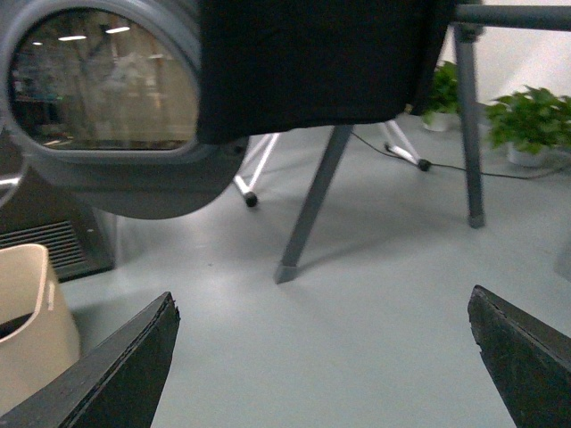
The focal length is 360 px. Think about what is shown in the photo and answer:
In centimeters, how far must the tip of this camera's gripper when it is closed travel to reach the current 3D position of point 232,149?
51.2

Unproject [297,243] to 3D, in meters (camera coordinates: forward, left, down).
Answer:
(0.877, -0.028, 0.063)

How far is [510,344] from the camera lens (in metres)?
0.08

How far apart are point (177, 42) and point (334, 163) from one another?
39.3 centimetres

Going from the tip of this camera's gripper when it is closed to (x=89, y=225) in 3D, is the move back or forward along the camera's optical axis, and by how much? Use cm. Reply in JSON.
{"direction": "forward", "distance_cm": 80.6}

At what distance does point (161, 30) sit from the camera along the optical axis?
1.622ft

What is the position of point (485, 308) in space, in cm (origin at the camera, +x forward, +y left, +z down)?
(9.1, -5.2, 2.3)

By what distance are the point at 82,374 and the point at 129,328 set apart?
0.01 metres

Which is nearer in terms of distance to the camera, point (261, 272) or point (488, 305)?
point (488, 305)

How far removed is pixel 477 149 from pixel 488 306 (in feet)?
3.35

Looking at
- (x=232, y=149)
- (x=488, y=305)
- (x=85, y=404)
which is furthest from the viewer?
(x=232, y=149)

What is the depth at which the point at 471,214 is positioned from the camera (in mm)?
1085

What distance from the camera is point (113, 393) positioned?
6.9 centimetres

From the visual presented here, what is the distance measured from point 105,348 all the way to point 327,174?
73.0 centimetres

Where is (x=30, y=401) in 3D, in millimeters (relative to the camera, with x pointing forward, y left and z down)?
(61, 44, 32)

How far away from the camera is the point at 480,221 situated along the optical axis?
1093mm

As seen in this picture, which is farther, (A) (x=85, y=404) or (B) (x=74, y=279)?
(B) (x=74, y=279)

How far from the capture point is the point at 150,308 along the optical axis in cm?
8.7

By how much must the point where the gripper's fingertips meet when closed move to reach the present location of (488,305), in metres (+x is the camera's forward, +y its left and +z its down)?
(-0.010, -0.044, 0.000)

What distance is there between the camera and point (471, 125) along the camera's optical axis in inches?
36.86

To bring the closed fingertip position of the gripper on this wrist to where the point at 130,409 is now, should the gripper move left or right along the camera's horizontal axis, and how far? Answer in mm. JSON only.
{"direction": "left", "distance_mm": 41}

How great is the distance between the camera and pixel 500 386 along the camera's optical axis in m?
0.09

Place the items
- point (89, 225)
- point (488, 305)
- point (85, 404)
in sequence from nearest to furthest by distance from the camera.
1. point (85, 404)
2. point (488, 305)
3. point (89, 225)

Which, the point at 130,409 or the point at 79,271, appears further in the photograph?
the point at 79,271

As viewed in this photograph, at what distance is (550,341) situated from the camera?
0.07 meters
